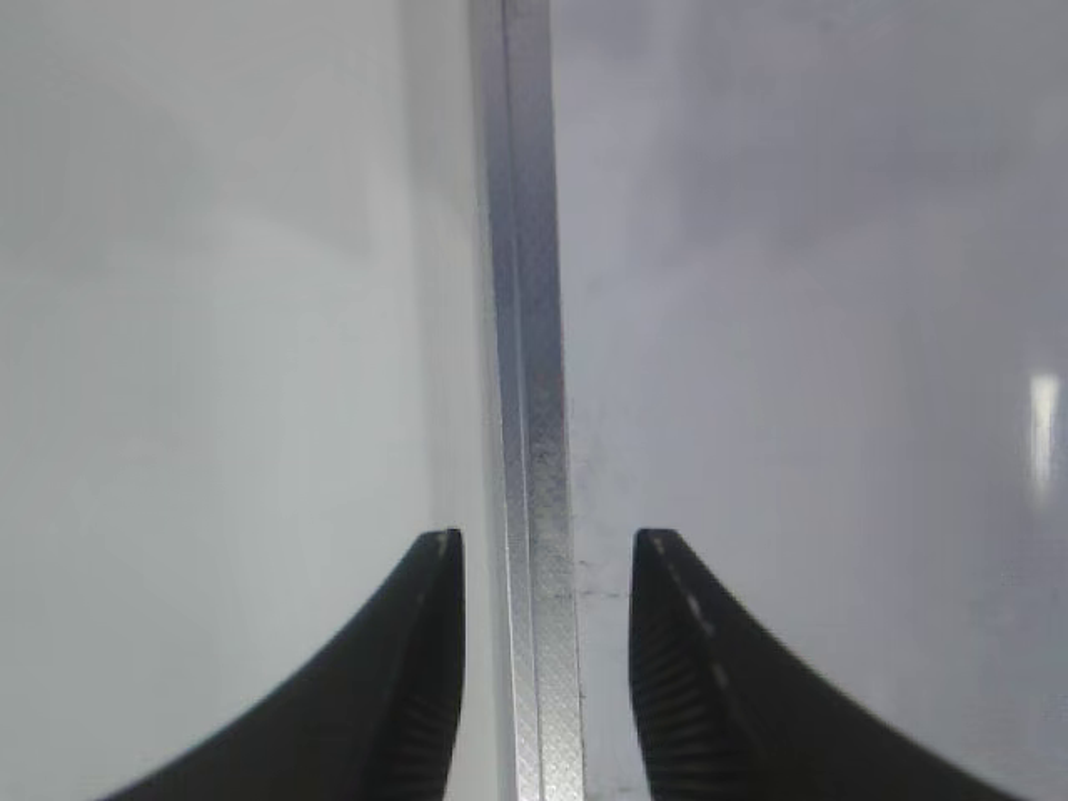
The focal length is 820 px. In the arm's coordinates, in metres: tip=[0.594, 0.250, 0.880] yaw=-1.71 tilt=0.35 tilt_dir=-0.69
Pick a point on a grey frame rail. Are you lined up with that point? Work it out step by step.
Grey frame rail: pixel (531, 418)
Where the gripper would land: (483, 496)
Error right in the picture ≈ 0.011 m
Error up in the picture ≈ 0.020 m
Picture right, in the arm's axes = (cos(yaw), sin(yaw)) = (cos(-1.71), sin(-1.71)) = (-0.139, -0.990)
Picture up, in the arm's axes = (-sin(yaw), cos(yaw)) = (0.990, -0.139)
Move = error right · picture right + error up · picture up = 0.011 · (-0.139, -0.990) + 0.020 · (0.990, -0.139) = (0.018, -0.014) m
New position = tip + move = (0.594, 0.250) + (0.018, -0.014) = (0.612, 0.236) m
Distance to move = √(0.018² + (-0.014)²) = 0.023 m
Lined up (within 0.02 m)? 0.023 ≥ 0.02, so no
